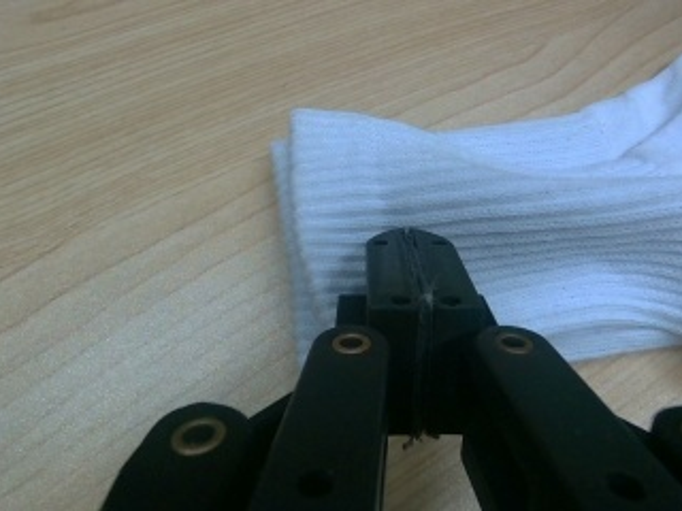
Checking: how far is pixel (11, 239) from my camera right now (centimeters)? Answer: 13.0 centimeters
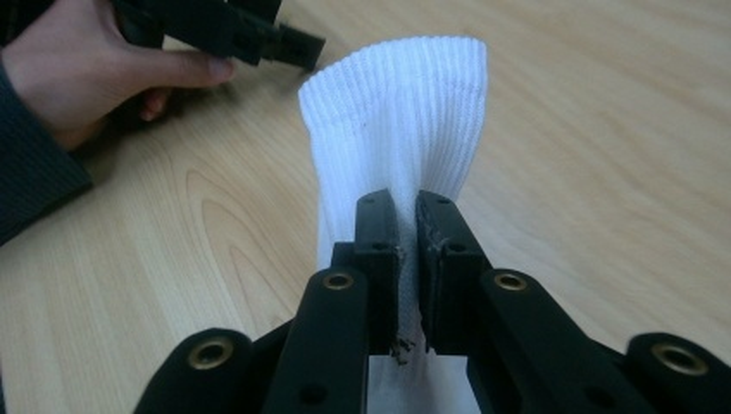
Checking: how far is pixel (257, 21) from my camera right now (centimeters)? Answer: 22.6 centimeters
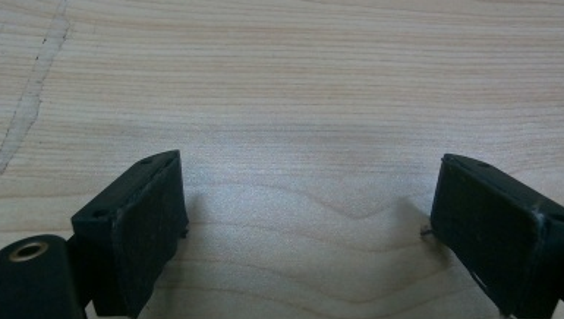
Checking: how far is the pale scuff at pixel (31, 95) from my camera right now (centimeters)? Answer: 12.9 centimeters
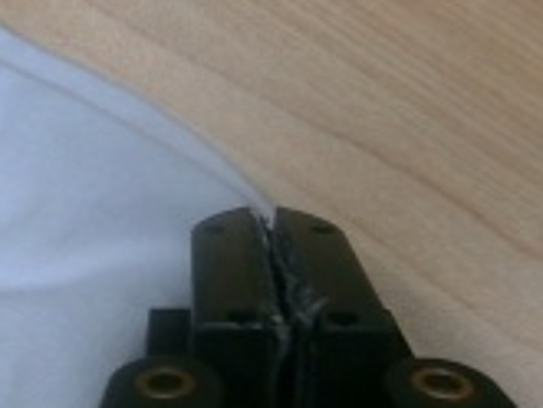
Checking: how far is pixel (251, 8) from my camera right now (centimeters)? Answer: 14.7 centimeters
